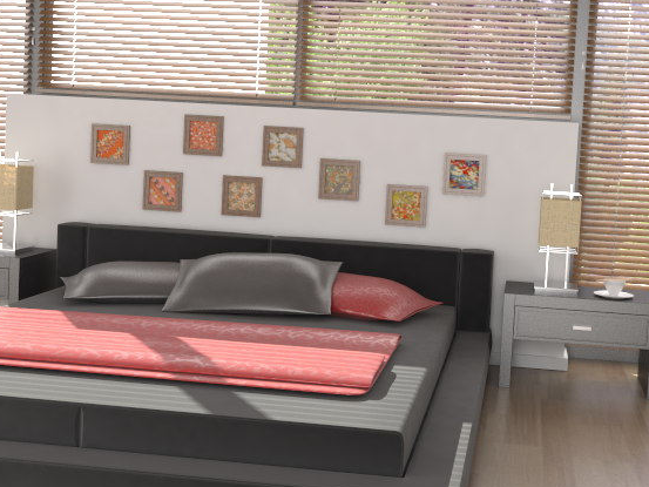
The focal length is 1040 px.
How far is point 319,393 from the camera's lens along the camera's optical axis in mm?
3221

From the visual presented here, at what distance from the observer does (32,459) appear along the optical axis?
9.55 ft

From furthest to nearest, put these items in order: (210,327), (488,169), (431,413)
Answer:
1. (488,169)
2. (210,327)
3. (431,413)

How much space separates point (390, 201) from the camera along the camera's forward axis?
5095 millimetres

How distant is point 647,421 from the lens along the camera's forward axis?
4.17 m

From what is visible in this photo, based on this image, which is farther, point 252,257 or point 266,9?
point 266,9

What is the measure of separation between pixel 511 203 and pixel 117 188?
1.99m

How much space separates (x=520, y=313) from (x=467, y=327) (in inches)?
14.6

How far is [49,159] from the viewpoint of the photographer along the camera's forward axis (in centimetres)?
542

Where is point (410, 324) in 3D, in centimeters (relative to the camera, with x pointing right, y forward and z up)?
(36, 439, -34)

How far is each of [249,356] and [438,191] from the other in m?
1.88

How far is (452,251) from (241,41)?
161 centimetres

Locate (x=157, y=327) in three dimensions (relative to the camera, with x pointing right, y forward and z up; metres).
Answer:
(-0.62, 3.97, -0.31)

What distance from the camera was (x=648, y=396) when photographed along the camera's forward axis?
178 inches

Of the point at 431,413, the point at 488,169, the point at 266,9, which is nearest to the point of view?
the point at 431,413

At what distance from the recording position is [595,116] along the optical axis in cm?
515

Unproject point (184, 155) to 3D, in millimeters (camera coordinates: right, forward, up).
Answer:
(-700, 5283, 445)

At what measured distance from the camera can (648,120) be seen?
510 centimetres

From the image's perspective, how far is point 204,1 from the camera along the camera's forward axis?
552 cm

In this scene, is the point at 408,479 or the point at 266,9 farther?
the point at 266,9

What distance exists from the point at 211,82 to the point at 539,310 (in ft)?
7.12

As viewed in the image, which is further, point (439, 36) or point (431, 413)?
point (439, 36)

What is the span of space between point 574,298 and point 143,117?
2323mm
